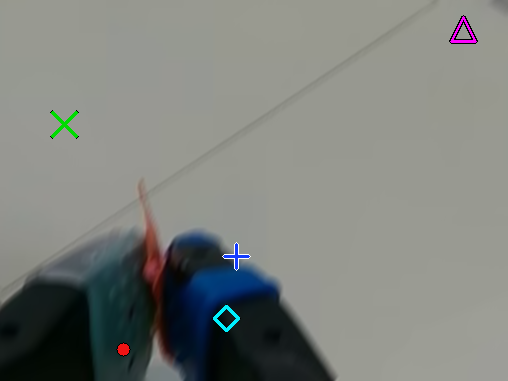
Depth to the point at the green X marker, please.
Somewhere near 36.1 cm.
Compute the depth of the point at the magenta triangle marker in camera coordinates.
It's about 43.0 cm away.
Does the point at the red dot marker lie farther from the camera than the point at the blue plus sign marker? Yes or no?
No.
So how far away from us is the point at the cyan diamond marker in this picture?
Maybe 9.5 cm.
